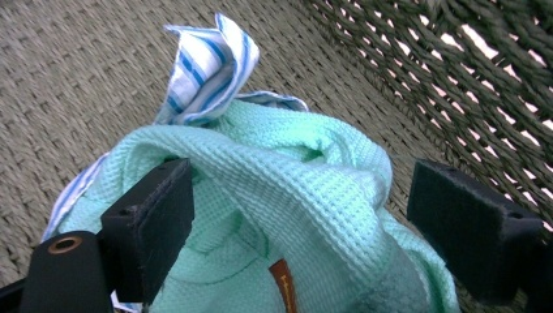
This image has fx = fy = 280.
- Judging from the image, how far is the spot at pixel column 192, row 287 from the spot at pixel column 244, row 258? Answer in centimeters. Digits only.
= 3
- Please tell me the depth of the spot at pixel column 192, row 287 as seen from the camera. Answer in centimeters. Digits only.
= 13
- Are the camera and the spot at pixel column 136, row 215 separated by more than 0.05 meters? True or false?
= true
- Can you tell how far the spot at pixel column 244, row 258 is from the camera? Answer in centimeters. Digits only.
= 13
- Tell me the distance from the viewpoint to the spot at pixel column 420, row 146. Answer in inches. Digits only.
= 7
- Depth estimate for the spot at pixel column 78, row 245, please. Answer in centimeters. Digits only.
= 6
